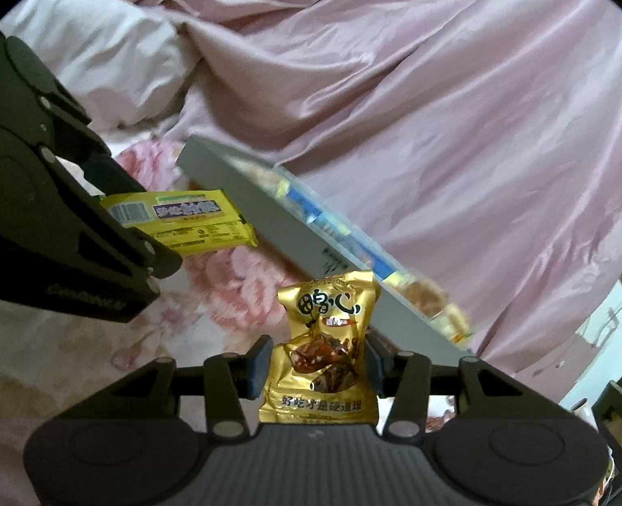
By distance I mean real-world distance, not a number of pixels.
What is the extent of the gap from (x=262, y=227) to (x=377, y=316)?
4.88 inches

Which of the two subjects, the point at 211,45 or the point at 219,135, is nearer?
the point at 211,45

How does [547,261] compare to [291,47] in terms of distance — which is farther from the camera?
[547,261]

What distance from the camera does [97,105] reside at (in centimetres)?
25.1

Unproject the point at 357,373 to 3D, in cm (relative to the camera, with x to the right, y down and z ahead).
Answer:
(2.0, 5.2, 12.1)

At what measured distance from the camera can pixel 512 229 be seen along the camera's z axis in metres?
0.520

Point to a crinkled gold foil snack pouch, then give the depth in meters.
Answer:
(322,348), 0.128 meters

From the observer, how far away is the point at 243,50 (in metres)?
0.330

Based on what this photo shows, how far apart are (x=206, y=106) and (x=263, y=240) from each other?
270 millimetres

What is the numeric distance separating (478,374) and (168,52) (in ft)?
1.454

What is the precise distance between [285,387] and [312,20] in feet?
1.971

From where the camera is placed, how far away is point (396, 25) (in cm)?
47.0

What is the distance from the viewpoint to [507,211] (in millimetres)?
505

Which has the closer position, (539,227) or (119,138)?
(119,138)

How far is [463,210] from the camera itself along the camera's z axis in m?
0.516

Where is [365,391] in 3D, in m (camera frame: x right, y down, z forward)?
(0.023, 0.059, 0.117)

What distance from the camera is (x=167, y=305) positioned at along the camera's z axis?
0.209 meters

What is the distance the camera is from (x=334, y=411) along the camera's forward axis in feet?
0.370
